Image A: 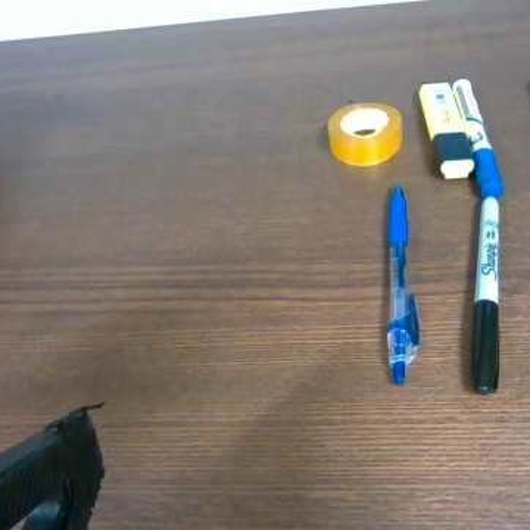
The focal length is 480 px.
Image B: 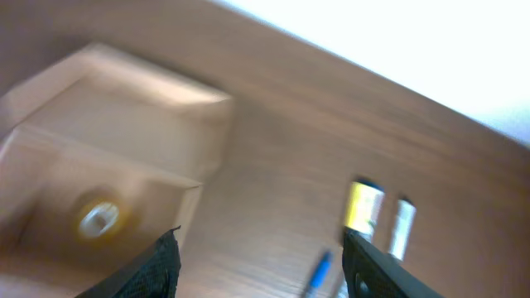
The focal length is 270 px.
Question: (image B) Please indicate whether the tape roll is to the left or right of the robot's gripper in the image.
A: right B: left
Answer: B: left

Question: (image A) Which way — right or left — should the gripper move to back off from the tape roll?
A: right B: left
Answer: B: left

